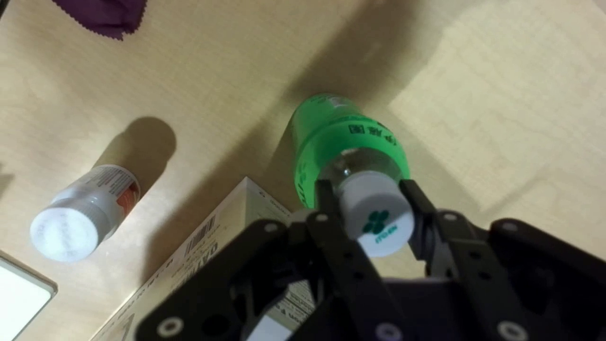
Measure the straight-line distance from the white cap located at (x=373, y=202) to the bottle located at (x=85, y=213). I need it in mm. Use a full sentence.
The white cap located at (x=373, y=202) and the bottle located at (x=85, y=213) sit about 216 millimeters from each other.
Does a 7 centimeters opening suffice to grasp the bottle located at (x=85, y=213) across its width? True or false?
True.
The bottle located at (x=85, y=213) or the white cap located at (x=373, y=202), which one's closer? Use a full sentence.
Weighing the white cap located at (x=373, y=202) against the bottle located at (x=85, y=213) for camera distance, the nearer is the white cap.
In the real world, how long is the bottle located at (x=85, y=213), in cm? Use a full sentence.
In the real world, the longest dimension of the bottle located at (x=85, y=213) is about 10 centimeters.
